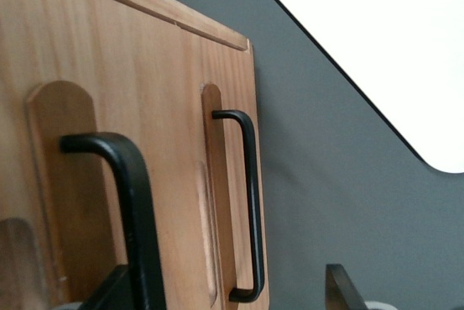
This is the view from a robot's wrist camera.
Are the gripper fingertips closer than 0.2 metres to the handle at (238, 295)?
yes
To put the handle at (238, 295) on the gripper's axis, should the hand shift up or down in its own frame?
down
